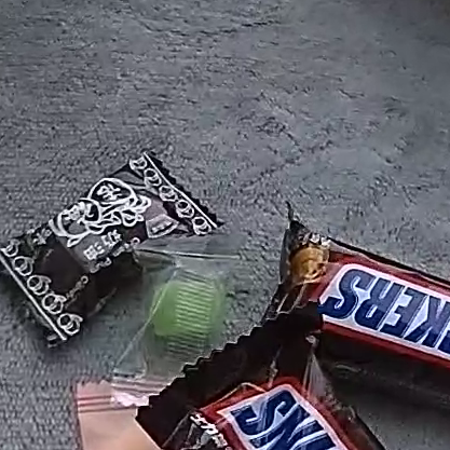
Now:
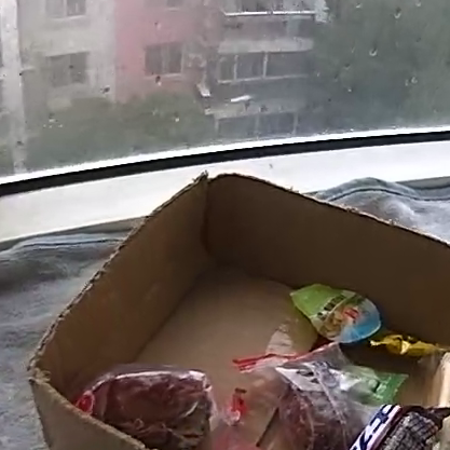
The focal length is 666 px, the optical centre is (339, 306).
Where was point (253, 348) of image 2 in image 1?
out of view
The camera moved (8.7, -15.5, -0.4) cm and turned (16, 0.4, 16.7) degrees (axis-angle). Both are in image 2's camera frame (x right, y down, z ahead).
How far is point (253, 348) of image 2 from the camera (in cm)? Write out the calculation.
Same point in image 1: out of view, so can't triangulate
Depth ≈ 34.4 cm
